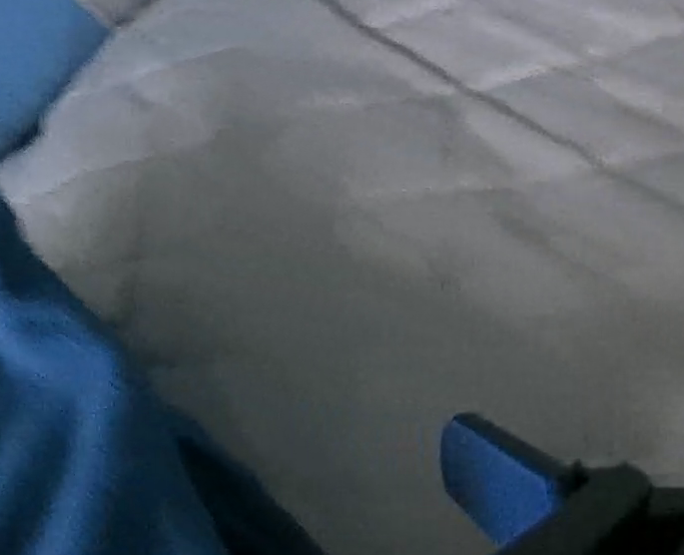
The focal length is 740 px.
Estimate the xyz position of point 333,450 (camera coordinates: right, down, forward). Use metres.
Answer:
(-0.002, 0.048, 0.203)

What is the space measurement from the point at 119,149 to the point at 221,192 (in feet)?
0.223

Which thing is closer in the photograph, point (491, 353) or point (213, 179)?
point (491, 353)

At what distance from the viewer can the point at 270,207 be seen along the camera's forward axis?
25.9 centimetres

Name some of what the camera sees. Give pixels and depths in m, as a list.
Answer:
- grey quilted bedspread (565, 184): 0.209 m

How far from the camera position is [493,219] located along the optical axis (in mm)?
215

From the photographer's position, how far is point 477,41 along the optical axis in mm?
253

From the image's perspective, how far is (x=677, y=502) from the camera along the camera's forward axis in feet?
0.280

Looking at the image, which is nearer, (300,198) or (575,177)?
(575,177)

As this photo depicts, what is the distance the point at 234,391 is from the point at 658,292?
132 millimetres

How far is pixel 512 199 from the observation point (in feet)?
0.705

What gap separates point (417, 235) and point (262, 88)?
0.338 ft

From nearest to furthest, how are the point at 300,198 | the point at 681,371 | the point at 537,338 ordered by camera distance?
the point at 681,371, the point at 537,338, the point at 300,198

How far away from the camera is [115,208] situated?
30.2cm

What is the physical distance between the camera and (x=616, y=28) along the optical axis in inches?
8.87

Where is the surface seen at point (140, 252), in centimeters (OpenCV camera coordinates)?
(-8.0, -1.0, 28.6)

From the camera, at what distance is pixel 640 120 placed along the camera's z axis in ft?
0.673

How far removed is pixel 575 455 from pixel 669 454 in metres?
0.024
